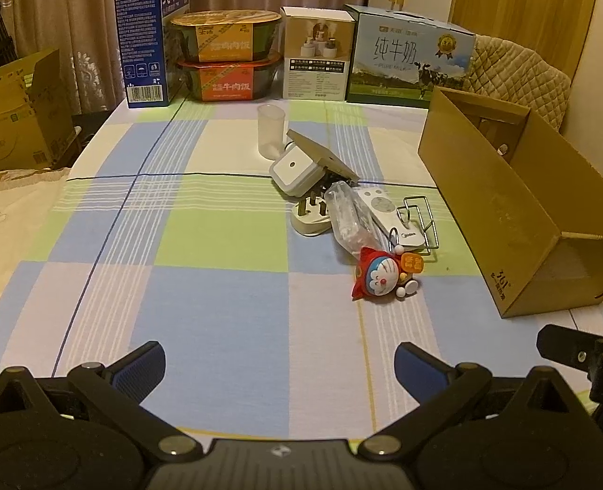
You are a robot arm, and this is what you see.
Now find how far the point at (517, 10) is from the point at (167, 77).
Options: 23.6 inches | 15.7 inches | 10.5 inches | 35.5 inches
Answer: 35.5 inches
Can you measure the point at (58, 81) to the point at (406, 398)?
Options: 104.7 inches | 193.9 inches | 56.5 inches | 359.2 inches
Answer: 56.5 inches
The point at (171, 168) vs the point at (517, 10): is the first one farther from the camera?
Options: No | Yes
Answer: No
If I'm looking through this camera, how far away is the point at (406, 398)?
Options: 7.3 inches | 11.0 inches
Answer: 11.0 inches
